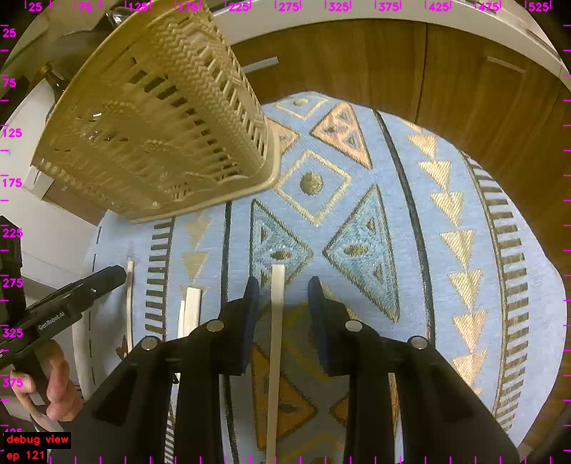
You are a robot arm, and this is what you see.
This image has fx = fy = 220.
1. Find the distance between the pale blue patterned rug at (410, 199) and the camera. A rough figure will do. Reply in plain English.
Seen from the camera, the pale blue patterned rug at (410, 199) lies at a depth of 128 mm.
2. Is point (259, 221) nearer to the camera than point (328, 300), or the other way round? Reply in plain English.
Comparing point (328, 300) with point (259, 221), the nearer to the camera is point (328, 300).
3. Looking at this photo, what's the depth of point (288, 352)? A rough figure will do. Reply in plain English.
The depth at point (288, 352) is 120 mm.
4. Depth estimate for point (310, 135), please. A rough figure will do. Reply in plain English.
From the lens, point (310, 135) is about 171 mm away.
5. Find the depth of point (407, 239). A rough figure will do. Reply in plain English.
The distance from the camera to point (407, 239) is 121 mm.
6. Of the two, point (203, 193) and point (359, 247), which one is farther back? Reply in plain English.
Of point (203, 193) and point (359, 247), the one farther from the camera is point (203, 193).
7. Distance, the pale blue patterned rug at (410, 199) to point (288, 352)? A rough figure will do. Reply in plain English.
distance from the pale blue patterned rug at (410, 199) to point (288, 352) is roughly 125 mm
